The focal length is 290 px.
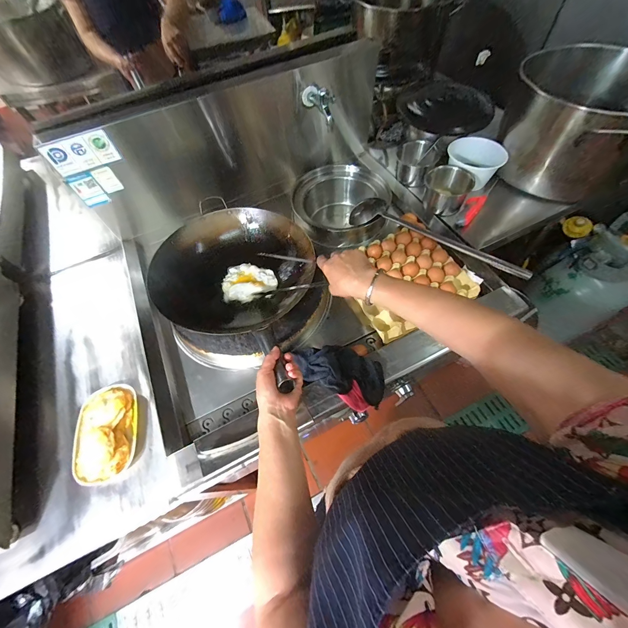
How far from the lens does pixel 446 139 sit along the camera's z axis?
0.873m

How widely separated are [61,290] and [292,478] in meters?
1.111

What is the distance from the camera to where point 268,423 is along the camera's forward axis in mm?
418

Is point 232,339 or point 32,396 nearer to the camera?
point 232,339

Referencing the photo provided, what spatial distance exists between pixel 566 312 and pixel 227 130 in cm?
146.6

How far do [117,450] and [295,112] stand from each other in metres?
1.194

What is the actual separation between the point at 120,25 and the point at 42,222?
3.065 ft

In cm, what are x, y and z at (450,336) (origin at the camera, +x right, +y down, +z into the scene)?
(18.5, 3.0, 39.4)

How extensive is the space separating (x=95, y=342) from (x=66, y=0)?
144.9 centimetres

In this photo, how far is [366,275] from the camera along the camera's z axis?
17.97 inches

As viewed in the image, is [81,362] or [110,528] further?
[81,362]

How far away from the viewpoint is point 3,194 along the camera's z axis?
105.9 cm

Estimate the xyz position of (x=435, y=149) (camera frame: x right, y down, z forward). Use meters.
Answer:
(0.379, -0.510, 0.908)

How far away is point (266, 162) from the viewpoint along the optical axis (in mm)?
1117

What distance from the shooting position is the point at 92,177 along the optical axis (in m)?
0.734

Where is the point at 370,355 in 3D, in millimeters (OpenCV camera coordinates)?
(125, 92, 649)

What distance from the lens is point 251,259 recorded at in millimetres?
832

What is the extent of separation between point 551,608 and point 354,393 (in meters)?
0.476

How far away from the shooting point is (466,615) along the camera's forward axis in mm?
162

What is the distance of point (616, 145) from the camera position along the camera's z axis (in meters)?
0.713

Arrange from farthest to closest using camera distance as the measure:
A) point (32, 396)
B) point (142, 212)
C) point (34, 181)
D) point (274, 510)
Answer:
point (34, 181), point (142, 212), point (32, 396), point (274, 510)

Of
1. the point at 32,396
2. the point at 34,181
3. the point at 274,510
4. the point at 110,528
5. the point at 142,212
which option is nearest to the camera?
the point at 274,510

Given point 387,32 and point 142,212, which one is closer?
point 142,212
